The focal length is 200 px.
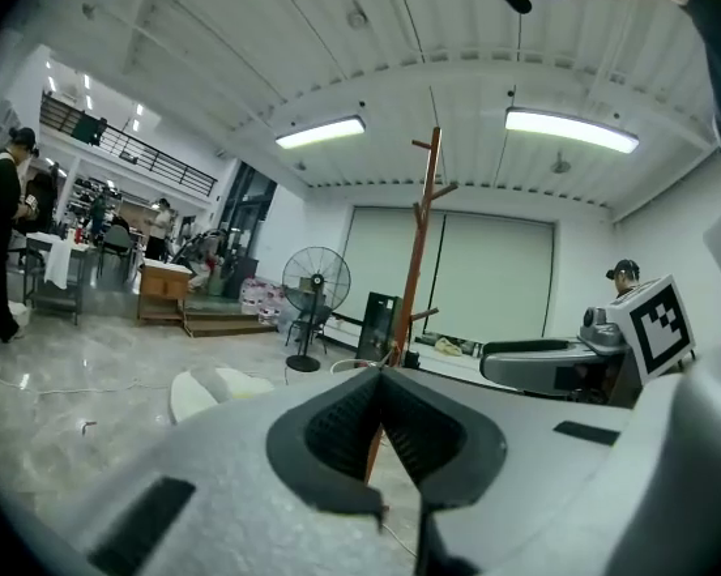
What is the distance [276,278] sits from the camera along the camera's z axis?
4347mm

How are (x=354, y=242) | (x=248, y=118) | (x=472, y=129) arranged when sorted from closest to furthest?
(x=472, y=129) < (x=248, y=118) < (x=354, y=242)

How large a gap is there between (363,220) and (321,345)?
2430mm

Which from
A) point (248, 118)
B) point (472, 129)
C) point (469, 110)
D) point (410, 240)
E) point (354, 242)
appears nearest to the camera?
point (469, 110)

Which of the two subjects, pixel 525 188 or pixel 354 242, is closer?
pixel 525 188

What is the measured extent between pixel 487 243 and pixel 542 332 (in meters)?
1.622

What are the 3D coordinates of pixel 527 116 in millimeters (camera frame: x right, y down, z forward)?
(1200, -1239, 823)

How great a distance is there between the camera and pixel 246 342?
257.4 centimetres

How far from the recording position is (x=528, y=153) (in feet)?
4.889

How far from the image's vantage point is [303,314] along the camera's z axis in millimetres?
2994

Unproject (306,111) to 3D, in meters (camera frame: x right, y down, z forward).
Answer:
(-0.694, -2.065, 1.788)

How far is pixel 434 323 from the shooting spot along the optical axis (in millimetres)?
3028

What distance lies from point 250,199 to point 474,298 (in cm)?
688.2

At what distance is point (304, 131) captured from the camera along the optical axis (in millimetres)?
1745

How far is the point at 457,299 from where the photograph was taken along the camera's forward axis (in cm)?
288.0

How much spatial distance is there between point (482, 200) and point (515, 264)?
112.1 centimetres

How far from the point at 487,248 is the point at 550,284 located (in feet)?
3.722

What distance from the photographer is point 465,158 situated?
2.011 metres

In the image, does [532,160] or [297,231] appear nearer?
[532,160]

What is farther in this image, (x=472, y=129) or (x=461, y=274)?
(x=461, y=274)

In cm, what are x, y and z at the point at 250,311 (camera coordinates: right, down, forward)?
(-192.8, 43.1, 325.4)

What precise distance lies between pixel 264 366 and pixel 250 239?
463.4cm

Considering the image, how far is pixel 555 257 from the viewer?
2.101 m
